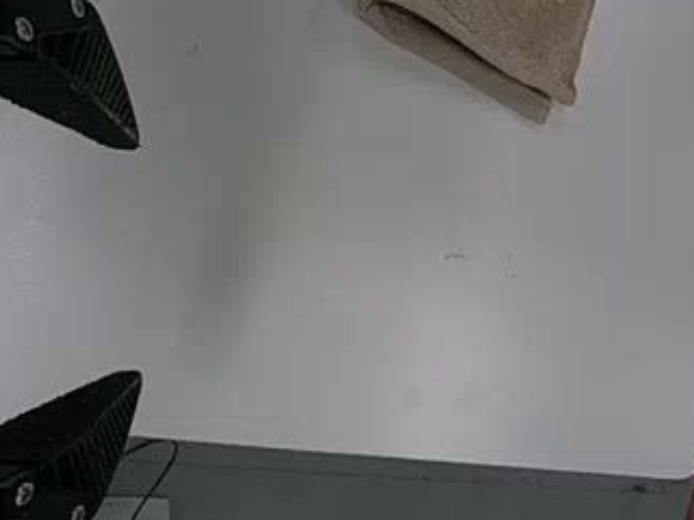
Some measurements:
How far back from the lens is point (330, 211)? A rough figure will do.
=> It's about 0.28 meters away.
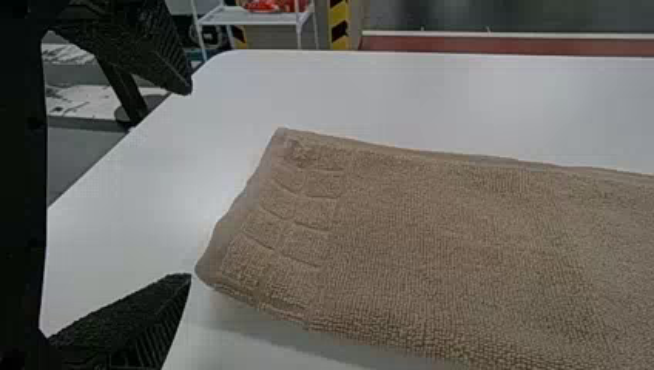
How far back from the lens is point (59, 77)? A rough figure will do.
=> It's about 2.60 meters away.
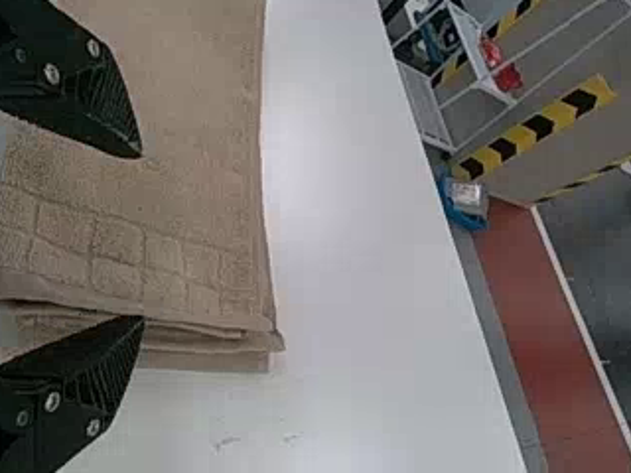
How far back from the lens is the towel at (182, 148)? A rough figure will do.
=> It's about 0.33 meters away.
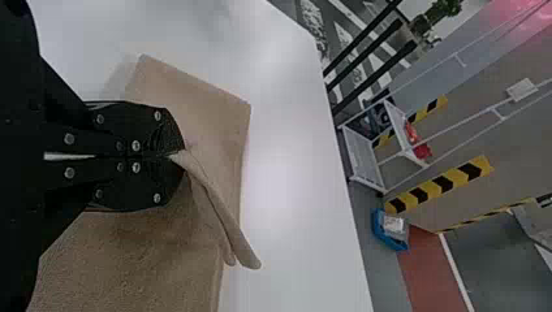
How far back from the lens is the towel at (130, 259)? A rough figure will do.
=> It's about 0.26 meters away.
